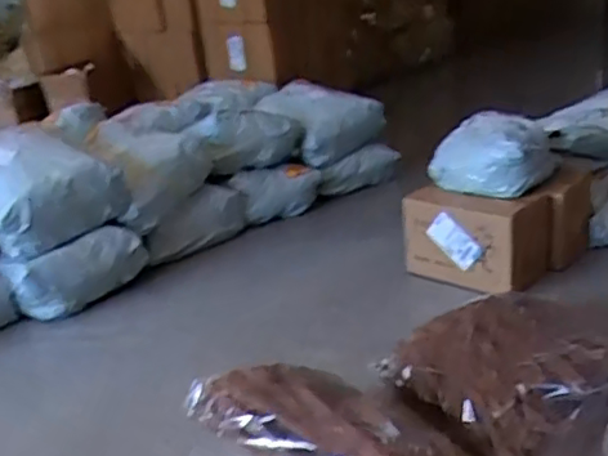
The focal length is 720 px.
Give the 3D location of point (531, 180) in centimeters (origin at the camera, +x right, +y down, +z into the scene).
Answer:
(51.6, -10.7, 162.5)

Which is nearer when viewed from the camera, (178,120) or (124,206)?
(124,206)

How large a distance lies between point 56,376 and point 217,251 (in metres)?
0.622

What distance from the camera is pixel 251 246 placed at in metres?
2.041

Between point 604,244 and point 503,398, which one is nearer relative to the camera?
point 503,398

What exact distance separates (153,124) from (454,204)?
1119mm

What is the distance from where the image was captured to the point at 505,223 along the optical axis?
144.3 centimetres

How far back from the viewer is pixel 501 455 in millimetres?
1002

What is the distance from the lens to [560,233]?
162.1cm

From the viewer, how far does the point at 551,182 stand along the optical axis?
1.651 meters

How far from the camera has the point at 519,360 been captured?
114.0cm

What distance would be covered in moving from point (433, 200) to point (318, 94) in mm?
982

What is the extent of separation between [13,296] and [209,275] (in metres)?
0.484

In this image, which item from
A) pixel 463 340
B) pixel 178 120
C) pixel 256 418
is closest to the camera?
pixel 256 418

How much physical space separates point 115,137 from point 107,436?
863 mm

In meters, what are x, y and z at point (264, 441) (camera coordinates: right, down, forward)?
(-0.053, 0.286, 0.960)

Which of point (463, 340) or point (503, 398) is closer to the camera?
point (503, 398)

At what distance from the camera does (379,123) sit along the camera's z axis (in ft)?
7.654

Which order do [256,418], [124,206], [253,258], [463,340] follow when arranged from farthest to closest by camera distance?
[253,258] → [124,206] → [463,340] → [256,418]

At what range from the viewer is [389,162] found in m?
2.383

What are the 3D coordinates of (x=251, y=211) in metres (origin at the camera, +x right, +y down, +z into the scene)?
(-0.146, -0.045, 2.049)

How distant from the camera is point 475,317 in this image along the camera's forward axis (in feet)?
3.936

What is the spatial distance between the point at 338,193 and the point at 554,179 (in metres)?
0.745
